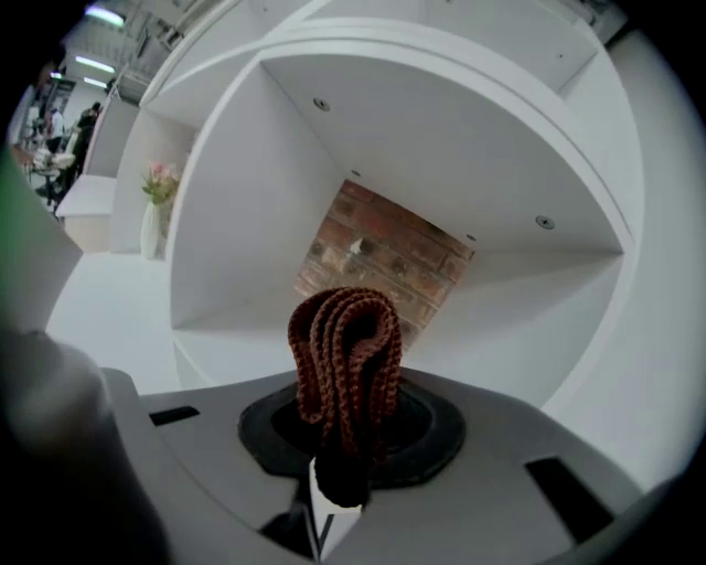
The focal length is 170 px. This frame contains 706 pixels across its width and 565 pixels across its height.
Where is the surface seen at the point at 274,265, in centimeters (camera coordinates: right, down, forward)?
(-11.6, -2.3, 22.7)

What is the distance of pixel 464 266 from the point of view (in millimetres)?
320

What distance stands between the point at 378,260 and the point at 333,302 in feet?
0.987

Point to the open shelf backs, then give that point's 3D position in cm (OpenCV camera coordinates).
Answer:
[385, 256], at (6.8, -5.3, 35.7)

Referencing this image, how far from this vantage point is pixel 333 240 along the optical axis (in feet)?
1.241

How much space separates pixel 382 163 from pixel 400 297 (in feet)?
0.901

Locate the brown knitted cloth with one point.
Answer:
(343,359)

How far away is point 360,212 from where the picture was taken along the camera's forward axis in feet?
1.160

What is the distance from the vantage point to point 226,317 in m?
0.167

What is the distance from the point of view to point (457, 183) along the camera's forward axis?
0.376 feet

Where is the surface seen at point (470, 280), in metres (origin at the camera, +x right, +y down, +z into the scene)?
(0.169, 0.000, 0.214)

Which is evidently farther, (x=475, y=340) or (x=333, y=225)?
(x=333, y=225)

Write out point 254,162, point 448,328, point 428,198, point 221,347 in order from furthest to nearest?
point 448,328 > point 428,198 > point 221,347 > point 254,162

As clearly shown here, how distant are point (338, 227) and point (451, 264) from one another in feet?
0.867

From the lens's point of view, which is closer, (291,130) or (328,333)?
(328,333)

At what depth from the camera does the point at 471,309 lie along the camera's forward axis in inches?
7.00

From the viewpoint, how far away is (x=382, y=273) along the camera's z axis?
365mm

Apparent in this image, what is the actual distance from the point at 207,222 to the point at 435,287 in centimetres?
38.4

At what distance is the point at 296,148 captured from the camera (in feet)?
0.454
